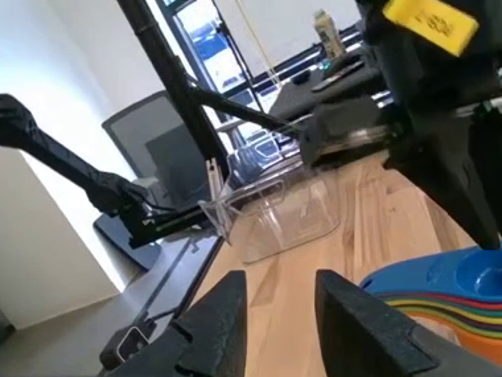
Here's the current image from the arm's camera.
Along the approach direction, how far must the gripper still advance to reach the yellow tag?

About 15 cm.

How do I reposition the tool tip sideways and up or down so it's aimed at the yellow tag?

8 cm right, 7 cm up.

